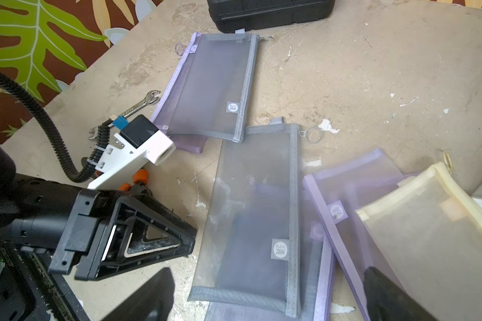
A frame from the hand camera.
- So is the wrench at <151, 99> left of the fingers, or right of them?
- Left.
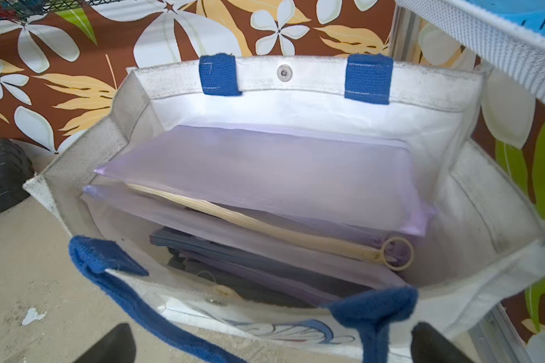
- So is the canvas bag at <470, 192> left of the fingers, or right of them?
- Right.
